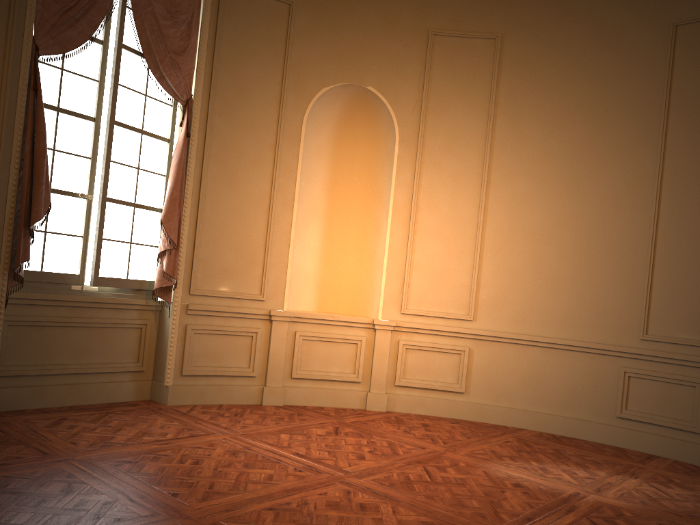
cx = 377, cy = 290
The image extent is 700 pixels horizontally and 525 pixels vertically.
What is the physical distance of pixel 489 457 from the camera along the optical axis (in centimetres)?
454

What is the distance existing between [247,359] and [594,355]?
3.19m

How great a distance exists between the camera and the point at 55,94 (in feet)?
15.2

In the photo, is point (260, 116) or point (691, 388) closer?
point (691, 388)

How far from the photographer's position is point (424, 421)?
563cm

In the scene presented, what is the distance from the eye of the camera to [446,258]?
5970mm

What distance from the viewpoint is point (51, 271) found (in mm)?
4690

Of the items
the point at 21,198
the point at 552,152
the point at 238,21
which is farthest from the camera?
the point at 552,152

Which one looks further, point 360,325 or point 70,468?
point 360,325

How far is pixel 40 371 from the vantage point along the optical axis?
465 centimetres

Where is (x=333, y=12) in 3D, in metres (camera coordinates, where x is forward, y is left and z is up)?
(5.82, 0.43, 2.67)

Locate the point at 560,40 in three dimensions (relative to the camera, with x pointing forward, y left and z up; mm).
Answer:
(5801, -1744, 2391)

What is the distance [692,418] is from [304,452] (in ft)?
10.6

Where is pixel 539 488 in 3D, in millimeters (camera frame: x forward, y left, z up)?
(3884, -1036, -1268)

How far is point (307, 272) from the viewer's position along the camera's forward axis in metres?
6.21

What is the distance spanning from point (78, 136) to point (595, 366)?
4797mm

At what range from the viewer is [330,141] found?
6278 mm

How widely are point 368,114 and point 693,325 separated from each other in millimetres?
3636

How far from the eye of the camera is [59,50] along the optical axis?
14.5 ft

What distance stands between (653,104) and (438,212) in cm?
214

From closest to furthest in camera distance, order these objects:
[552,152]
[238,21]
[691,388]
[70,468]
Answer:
[70,468] → [691,388] → [238,21] → [552,152]

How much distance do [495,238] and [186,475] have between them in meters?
3.67

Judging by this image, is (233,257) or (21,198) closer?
(21,198)
